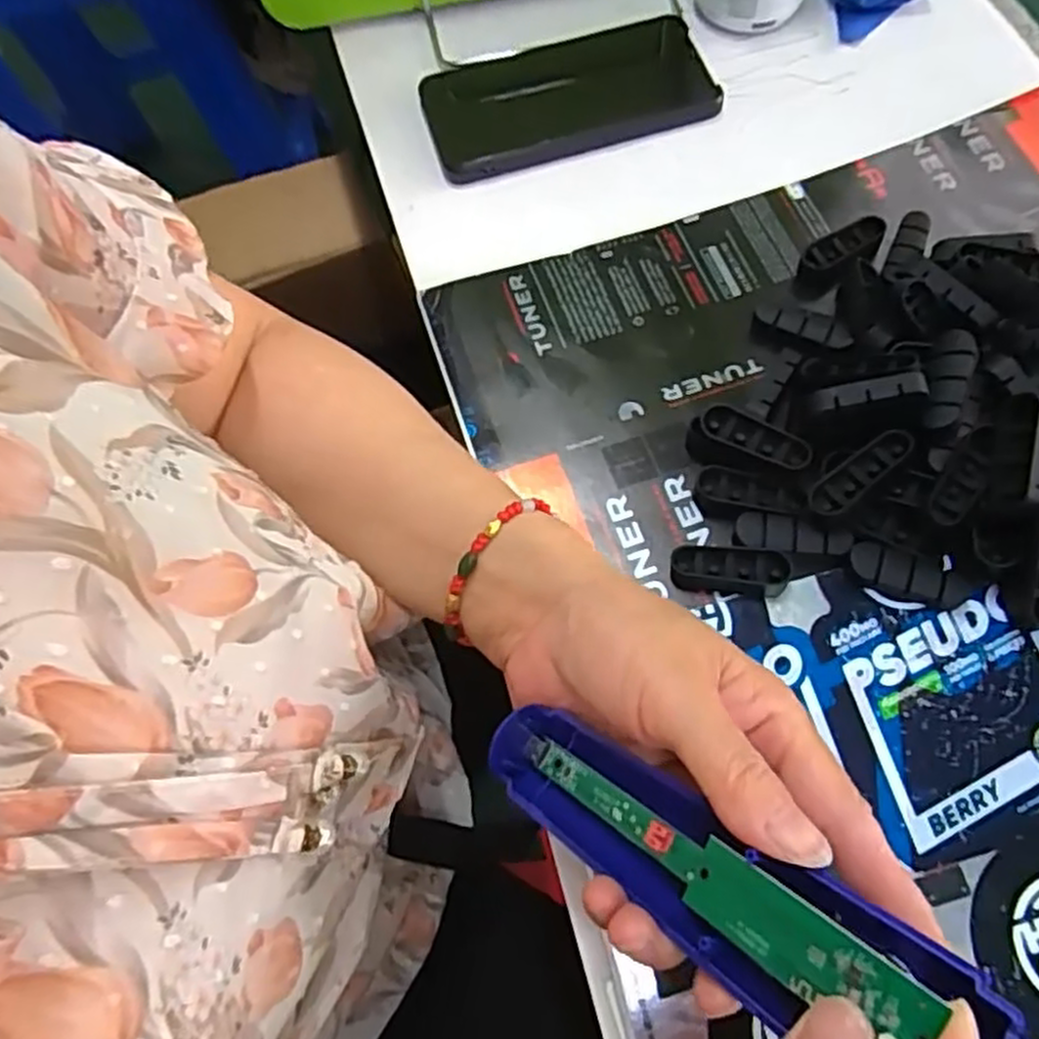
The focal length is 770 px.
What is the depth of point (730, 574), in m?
0.309
